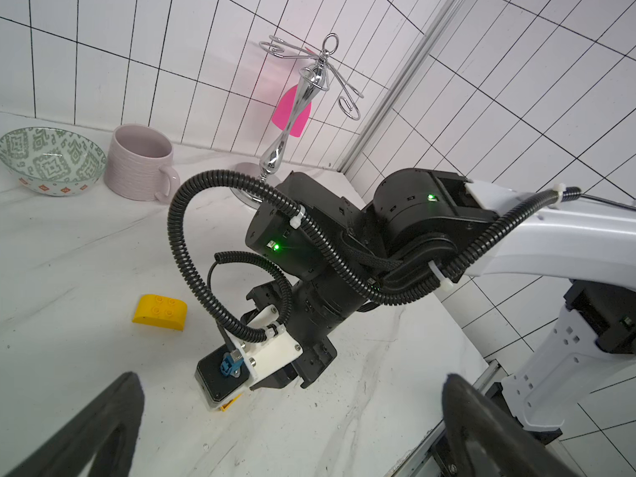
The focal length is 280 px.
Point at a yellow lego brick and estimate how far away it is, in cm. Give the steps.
Location: (160, 311)
Endpoints: (137, 307), (185, 315)
Apparent span = √((185 − 137)² + (315 − 307)²) = 49 px
True span ≈ 6.0 cm
Depth = focal length × true span ÷ apparent span = 280 × 6.0 ÷ 49 = 34.3 cm
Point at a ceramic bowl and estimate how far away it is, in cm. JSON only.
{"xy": [54, 160], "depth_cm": 43.3}
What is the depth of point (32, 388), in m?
0.275
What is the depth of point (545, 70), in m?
0.648
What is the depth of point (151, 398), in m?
0.317
